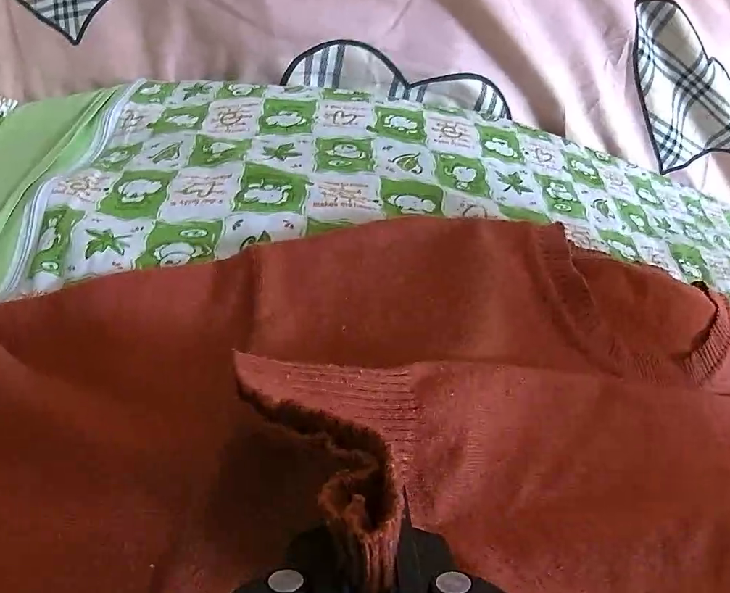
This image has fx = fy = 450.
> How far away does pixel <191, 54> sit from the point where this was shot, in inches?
12.8 inches
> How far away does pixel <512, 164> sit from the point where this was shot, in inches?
12.9 inches
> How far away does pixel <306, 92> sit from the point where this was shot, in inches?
13.2 inches
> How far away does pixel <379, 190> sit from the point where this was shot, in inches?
10.8 inches
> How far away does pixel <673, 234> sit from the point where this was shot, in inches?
13.2 inches
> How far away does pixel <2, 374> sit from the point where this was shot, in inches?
5.3 inches
